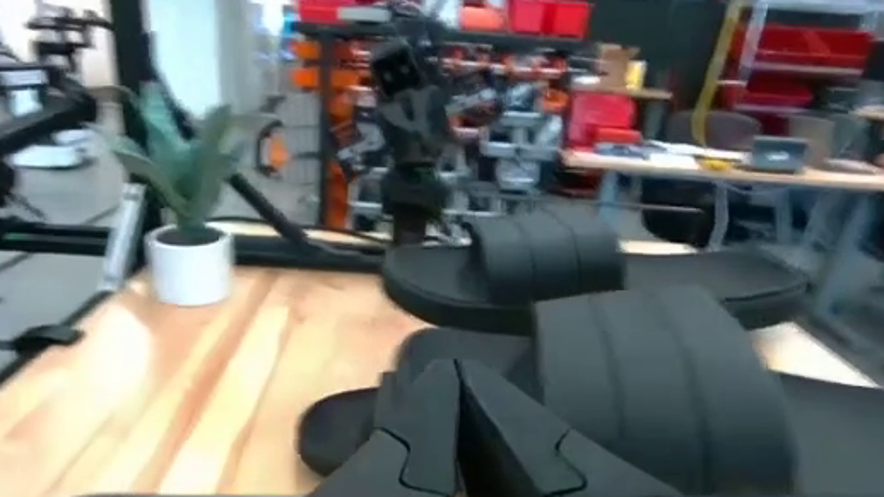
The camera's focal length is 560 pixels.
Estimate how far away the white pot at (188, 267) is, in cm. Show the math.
True size: about 9.3 cm
Edge pixels: (149, 264), (233, 264)
Size in the image = 233 - 149 = 84 px
Distance = focal length * true size / size in the image = 560 * 9.3 / 84 = 62.0 cm
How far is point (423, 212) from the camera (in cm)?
75.6
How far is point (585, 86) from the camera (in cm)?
221.6
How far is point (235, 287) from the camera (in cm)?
69.6
